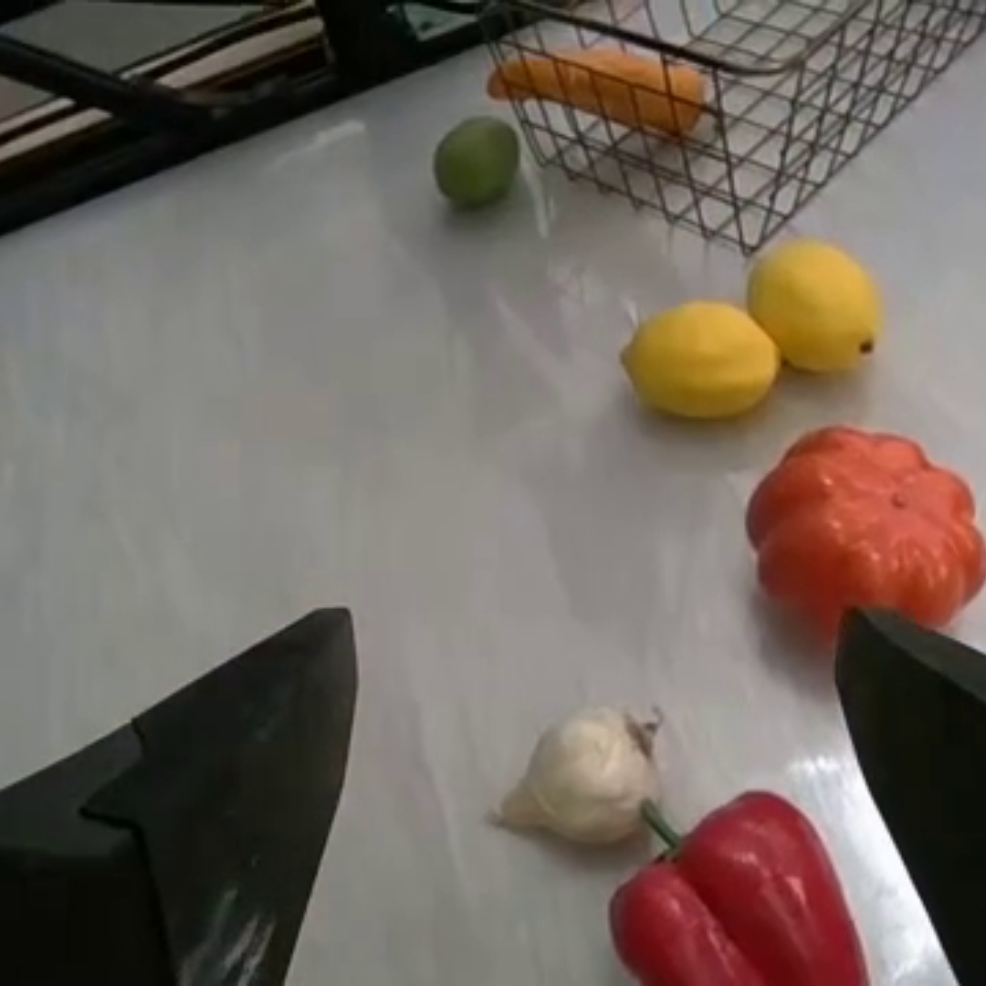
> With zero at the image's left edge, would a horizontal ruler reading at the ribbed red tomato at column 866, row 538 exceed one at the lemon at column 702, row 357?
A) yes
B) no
A) yes
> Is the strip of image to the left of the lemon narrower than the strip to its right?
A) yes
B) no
B) no
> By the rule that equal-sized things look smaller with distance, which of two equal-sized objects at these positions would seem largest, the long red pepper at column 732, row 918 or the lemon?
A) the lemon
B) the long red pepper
B) the long red pepper
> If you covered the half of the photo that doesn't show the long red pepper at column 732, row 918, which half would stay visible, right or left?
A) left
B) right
B) right
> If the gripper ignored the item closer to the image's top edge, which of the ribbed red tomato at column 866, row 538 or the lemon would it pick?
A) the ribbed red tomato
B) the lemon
A) the ribbed red tomato
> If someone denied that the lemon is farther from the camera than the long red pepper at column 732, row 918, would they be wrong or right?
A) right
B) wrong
B) wrong
